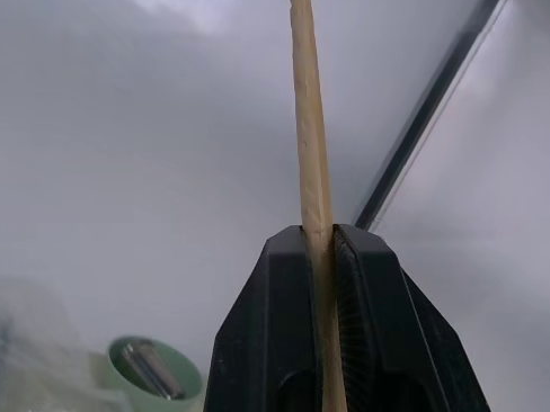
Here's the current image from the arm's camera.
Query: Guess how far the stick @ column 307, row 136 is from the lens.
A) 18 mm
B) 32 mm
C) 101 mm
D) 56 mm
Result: C
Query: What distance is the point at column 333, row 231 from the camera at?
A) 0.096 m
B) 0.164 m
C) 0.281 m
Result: A
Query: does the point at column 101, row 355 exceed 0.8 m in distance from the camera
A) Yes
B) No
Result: B
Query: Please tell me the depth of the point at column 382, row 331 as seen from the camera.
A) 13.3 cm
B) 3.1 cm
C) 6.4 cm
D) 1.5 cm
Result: C
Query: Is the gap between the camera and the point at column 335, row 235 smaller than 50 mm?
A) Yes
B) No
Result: B
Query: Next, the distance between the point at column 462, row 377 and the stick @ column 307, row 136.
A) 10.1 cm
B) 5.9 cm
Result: B
